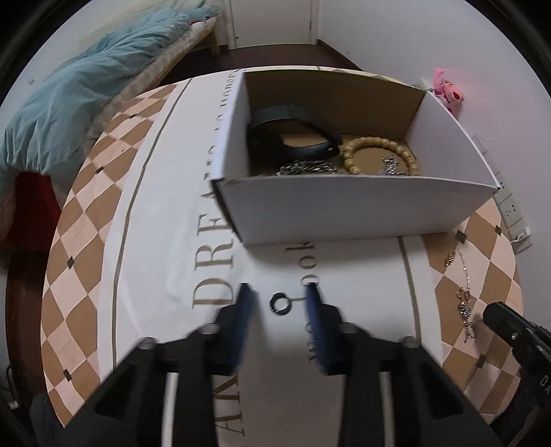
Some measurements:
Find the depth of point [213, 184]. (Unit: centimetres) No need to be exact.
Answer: About 8 centimetres.
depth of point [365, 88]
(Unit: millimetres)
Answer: It's 142 millimetres away.
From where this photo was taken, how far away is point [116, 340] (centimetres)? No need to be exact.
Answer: About 11 centimetres.
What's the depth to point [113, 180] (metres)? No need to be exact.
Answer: 0.18 metres, roughly.
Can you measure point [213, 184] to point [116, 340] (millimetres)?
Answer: I get 145 millimetres.
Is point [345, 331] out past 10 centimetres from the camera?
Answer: no
